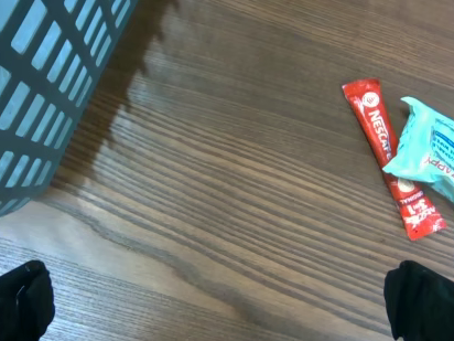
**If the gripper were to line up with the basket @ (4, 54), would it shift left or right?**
Hmm, left.

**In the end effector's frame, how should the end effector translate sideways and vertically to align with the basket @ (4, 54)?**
Move 4.1 inches to the left and 1.6 inches up.

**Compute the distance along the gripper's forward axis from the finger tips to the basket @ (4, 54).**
Approximately 4.0 inches.

